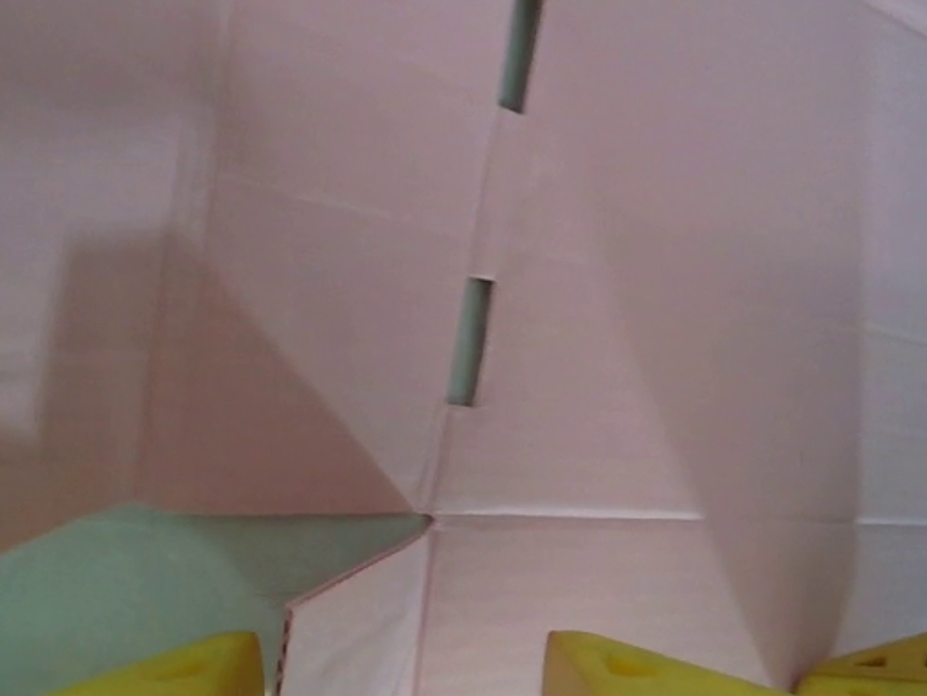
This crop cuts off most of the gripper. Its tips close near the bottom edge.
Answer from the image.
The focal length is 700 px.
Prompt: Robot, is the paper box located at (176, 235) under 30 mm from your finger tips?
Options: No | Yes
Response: No

